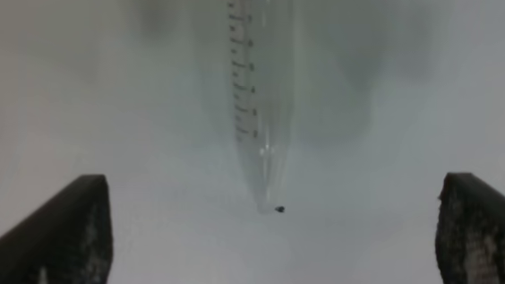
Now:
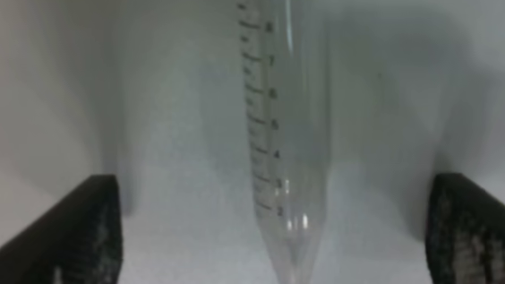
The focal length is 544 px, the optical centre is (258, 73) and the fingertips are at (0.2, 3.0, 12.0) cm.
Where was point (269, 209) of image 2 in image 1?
[246, 134]
